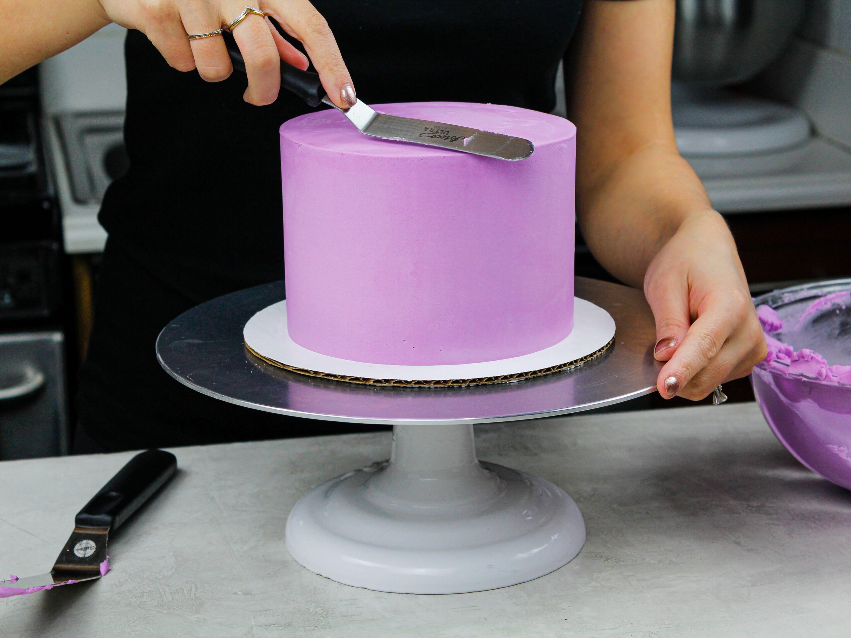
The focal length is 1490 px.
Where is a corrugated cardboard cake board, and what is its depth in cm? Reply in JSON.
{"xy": [503, 370], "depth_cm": 88.2}
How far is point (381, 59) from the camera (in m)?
1.157
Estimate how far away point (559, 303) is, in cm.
93.0
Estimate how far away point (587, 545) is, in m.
0.954
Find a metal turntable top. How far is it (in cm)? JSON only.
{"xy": [293, 393], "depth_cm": 85.2}
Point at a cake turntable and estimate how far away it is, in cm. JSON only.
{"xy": [429, 454], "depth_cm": 94.8}
